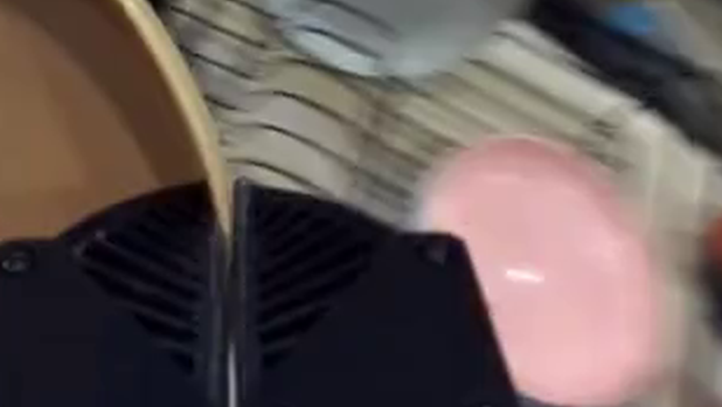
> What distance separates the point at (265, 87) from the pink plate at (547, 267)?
roughly 22.3 centimeters
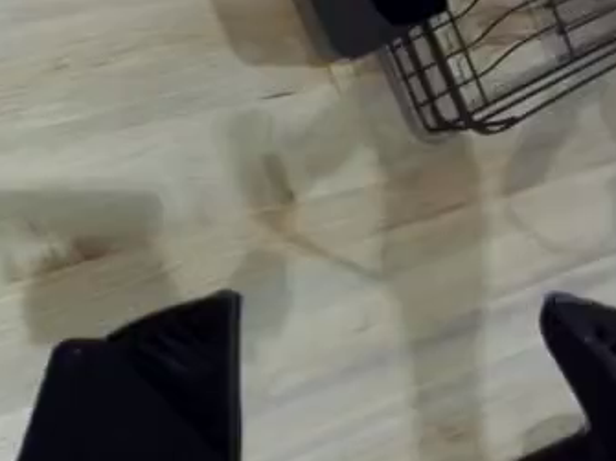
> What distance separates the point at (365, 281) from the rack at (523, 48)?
roughly 27.7 centimeters
